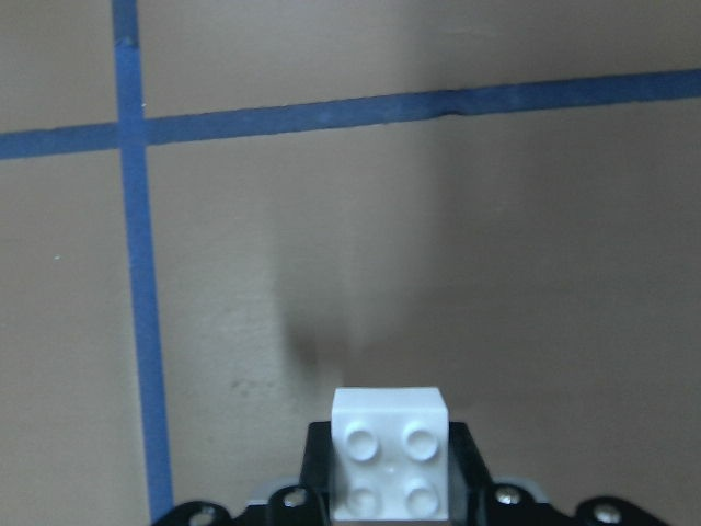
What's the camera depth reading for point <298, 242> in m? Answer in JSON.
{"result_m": 0.189}
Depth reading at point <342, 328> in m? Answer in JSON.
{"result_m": 0.192}
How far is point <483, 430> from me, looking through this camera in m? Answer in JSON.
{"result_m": 0.193}
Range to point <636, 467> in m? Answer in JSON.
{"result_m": 0.191}
